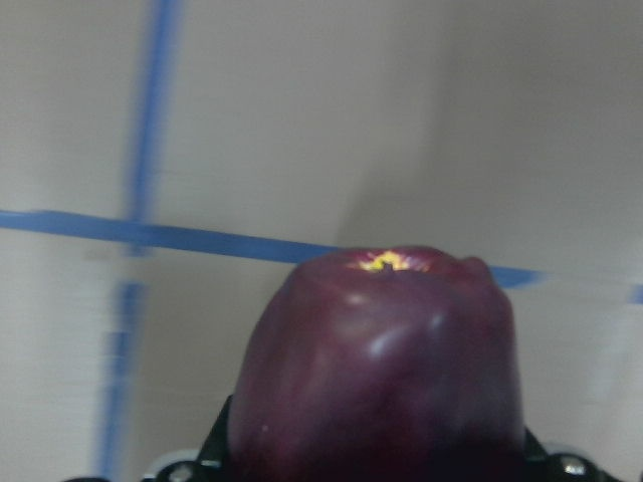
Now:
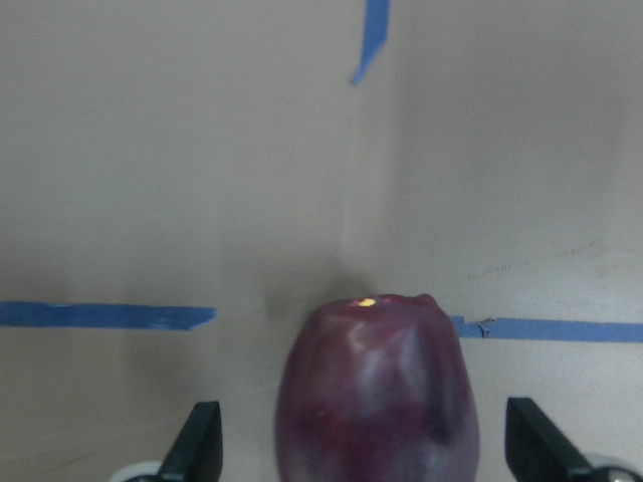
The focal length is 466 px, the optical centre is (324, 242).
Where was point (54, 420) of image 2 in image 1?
[243, 340]
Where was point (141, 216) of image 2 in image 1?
[334, 166]
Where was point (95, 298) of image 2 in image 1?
[288, 237]
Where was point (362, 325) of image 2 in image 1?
moved
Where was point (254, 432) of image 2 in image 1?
hidden
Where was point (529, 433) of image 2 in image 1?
on the gripper
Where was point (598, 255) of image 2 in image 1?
out of view
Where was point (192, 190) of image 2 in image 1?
[380, 145]
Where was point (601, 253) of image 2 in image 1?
out of view
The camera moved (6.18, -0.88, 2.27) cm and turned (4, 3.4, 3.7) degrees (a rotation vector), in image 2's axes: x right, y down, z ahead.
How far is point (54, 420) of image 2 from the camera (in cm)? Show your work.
Match in image 1: (243, 340)
Lens distortion: small
Corrected for the turn = (243, 340) rotated by (-4, -3.4, -3.7) degrees = (220, 382)
Parallax in x = 220 − 54 = 166 px
Pixels from centre = 220 − 324 = -104 px
Depth = (focal length × move right − pixels from centre × move ahead) ÷ parallax = (466 × 6.18 − (-104) × 2.27) ÷ 166 = (2879.88 − (-236.08)) ÷ 166 = 3115.96 ÷ 166 = 18.8 cm
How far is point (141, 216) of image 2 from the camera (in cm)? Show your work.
Match in image 1: (334, 166)
Lens distortion: small
Corrected for the turn = (334, 166) rotated by (-4, -3.4, -3.7) degrees = (303, 199)
Parallax in x = 303 − 141 = 162 px
Pixels from centre = 303 − 324 = -21 px
Depth = (focal length × move right − pixels from centre × move ahead) ÷ parallax = (466 × 6.18 − (-21) × 2.27) ÷ 162 = (2879.88 − (-47.67)) ÷ 162 = 2927.55 ÷ 162 = 18.1 cm
